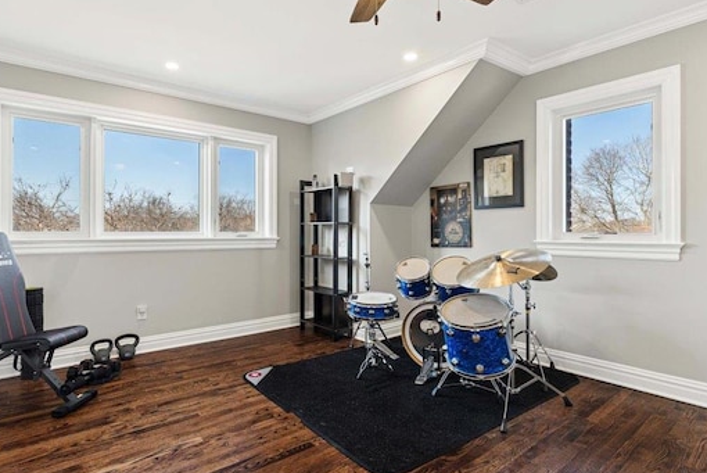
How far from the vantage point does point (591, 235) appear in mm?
3388

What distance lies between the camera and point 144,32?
9.20 ft

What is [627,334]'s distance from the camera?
3.12m

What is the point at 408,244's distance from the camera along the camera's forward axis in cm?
471

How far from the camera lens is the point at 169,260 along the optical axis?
397 cm

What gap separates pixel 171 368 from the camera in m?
3.39

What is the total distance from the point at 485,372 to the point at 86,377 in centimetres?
286

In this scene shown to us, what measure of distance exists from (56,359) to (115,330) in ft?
1.60

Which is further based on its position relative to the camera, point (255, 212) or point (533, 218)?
point (255, 212)

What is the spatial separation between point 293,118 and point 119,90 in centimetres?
193

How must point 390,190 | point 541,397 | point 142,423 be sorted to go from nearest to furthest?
point 142,423 < point 541,397 < point 390,190

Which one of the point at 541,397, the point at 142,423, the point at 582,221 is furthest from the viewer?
the point at 582,221

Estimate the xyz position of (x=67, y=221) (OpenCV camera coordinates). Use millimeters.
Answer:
(-2614, -142, 3471)

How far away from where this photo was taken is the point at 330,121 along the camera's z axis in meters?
4.79

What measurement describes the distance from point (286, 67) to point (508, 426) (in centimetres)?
325

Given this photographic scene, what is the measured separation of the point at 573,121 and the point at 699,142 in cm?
91

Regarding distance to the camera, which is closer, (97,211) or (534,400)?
(534,400)

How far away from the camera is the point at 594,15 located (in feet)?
9.12

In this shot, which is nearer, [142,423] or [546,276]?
[142,423]

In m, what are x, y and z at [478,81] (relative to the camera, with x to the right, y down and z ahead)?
(1.08, -1.36, 3.46)

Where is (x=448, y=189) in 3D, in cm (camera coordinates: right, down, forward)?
(101, -52, 431)

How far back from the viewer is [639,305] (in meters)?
3.06

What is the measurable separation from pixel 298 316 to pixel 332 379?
1.85 m
